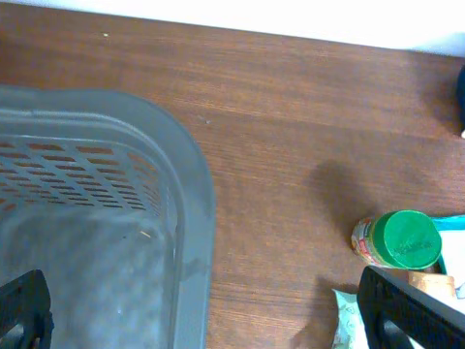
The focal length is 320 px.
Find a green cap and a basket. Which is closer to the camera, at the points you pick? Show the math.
Green cap: pixel (405, 234), depth ≈ 35.5 cm
Basket: pixel (54, 183), depth ≈ 31.0 cm
Compare the depths: 31.0 < 35.5
Closer to the camera: basket
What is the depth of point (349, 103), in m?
0.489
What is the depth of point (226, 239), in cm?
43.6
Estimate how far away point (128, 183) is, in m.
0.289
